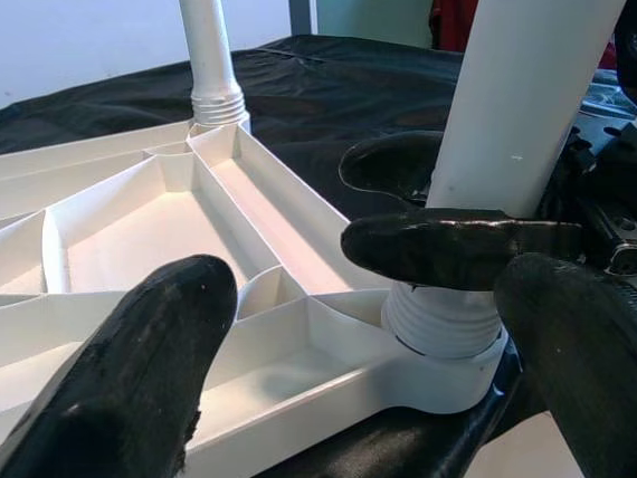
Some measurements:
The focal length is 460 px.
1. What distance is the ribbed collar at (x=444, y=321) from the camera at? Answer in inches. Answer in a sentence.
From where the picture was taken, the ribbed collar at (x=444, y=321) is about 7.0 in away.
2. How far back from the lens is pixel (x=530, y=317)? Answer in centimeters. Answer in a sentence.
Relative to the camera, pixel (x=530, y=317) sits at a depth of 8.7 cm.
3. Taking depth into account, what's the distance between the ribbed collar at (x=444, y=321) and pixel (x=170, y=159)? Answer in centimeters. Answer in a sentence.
The segment joining the ribbed collar at (x=444, y=321) and pixel (x=170, y=159) has a length of 27.1 cm.
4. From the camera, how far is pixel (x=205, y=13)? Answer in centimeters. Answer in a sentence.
The distance from the camera to pixel (x=205, y=13) is 37.8 cm.
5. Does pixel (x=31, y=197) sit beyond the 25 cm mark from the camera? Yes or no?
yes
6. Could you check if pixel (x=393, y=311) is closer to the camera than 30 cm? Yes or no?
yes
